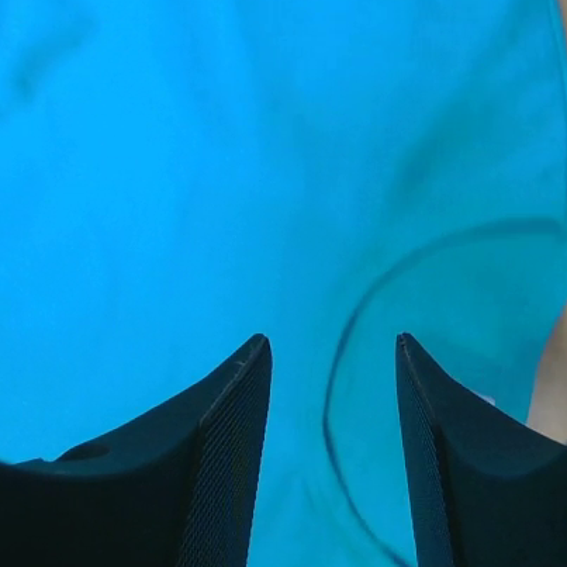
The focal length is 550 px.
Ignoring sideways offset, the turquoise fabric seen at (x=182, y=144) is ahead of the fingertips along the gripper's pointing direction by 4.5 in.
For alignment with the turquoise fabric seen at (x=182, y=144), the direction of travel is left.
